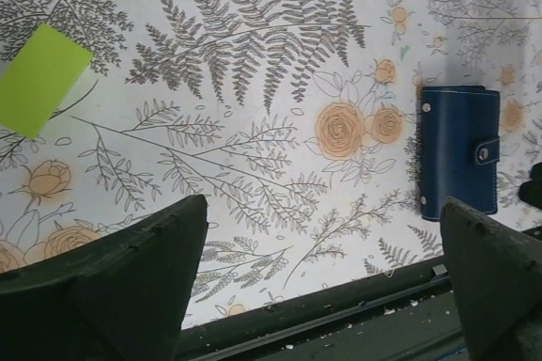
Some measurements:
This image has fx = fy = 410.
* **depth at the flat lime-green block:** 18.5 cm
* **the flat lime-green block estimated length:** 4.9 cm
